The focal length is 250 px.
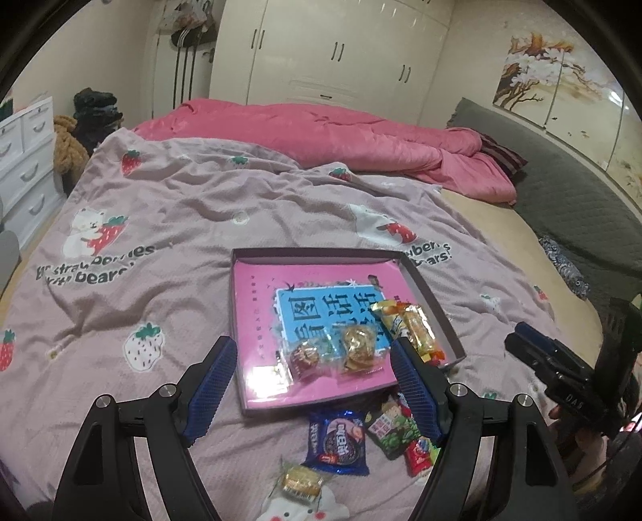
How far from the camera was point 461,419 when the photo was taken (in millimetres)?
57

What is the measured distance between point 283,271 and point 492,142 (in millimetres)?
1784

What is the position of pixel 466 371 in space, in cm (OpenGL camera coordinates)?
(22.6, -14.7, -30.4)

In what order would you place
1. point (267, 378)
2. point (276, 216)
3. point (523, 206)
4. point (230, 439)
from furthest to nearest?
point (523, 206) > point (276, 216) > point (267, 378) > point (230, 439)

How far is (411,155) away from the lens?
33.28 inches

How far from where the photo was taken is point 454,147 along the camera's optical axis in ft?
3.93

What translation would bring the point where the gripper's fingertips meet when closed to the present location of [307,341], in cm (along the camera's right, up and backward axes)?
(-0.9, -3.8, -13.1)

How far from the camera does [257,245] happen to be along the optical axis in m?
0.39

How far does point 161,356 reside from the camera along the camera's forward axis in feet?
0.75

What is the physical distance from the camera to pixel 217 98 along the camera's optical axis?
185.1cm

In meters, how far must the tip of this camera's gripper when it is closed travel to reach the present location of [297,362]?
0.13

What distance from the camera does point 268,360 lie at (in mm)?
268

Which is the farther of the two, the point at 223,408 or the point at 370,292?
the point at 370,292

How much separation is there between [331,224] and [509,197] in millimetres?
1337

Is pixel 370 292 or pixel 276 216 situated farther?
pixel 276 216

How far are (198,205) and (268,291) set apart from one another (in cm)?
21.3

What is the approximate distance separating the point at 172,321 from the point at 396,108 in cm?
304.0

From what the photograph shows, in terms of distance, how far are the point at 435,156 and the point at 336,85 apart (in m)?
1.84

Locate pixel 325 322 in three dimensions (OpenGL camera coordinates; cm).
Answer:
(1.3, -6.3, -32.5)

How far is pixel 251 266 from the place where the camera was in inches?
14.04

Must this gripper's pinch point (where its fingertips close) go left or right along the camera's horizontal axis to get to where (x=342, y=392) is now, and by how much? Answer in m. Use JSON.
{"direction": "right", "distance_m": 0.030}

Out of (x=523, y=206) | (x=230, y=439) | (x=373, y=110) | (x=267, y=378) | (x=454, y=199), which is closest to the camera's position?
(x=230, y=439)

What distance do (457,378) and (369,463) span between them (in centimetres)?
18.3

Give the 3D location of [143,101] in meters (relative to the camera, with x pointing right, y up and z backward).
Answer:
(-2.139, 2.151, -1.927)

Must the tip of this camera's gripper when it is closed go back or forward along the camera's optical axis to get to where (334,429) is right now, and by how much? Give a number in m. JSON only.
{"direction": "forward", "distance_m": 0.079}

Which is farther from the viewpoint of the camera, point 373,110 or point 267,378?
point 373,110

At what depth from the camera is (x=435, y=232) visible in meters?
0.56
